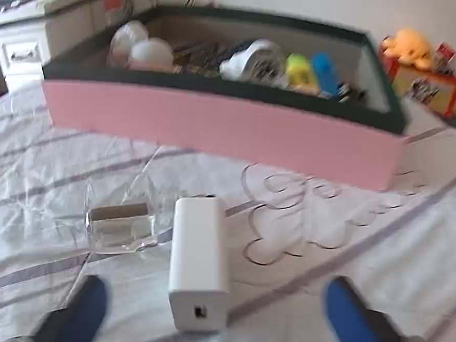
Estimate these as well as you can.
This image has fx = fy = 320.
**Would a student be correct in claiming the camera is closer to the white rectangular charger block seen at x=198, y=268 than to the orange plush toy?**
yes

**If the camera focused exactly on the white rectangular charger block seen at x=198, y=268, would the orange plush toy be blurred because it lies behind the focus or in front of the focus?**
behind the focus

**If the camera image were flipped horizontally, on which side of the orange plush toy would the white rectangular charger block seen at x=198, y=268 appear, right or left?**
right

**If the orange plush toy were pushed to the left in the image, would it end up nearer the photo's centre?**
yes

